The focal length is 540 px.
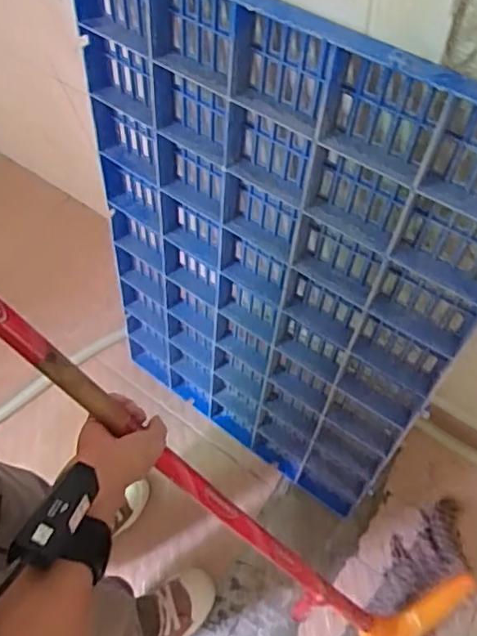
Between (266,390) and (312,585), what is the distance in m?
0.312

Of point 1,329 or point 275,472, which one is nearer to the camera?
point 1,329

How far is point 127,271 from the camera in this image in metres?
1.087

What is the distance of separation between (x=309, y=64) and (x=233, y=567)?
1.024 meters

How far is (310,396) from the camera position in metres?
0.975

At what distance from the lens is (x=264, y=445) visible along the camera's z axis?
1272mm

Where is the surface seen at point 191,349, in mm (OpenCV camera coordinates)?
(-89, 51, 1147)

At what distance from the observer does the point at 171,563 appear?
3.946 ft

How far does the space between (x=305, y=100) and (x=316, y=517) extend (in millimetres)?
927

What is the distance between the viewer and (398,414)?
85.9 cm

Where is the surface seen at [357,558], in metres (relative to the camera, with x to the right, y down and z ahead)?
(0.248, 0.469, 1.215)

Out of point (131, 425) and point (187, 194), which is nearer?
point (131, 425)

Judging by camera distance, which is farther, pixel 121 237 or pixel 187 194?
pixel 121 237

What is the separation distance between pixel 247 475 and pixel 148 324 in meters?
0.393

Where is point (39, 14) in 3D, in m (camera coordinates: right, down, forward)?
(-0.311, -0.473, 0.802)

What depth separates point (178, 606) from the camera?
3.812ft

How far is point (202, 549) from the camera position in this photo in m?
1.227

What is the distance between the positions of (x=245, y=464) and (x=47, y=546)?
85.2 cm

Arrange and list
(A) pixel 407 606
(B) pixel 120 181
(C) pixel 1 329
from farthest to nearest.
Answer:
(A) pixel 407 606 → (B) pixel 120 181 → (C) pixel 1 329

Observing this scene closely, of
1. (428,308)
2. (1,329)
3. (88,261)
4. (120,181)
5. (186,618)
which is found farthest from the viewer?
(88,261)

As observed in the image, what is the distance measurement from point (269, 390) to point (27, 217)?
0.847 meters

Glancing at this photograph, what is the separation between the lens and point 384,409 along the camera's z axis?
0.863 metres

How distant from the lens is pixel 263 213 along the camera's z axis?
734mm
